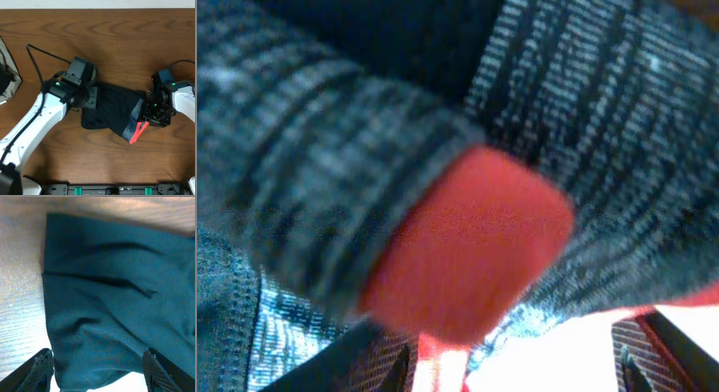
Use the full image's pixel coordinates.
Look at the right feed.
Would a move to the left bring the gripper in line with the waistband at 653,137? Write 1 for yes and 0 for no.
0
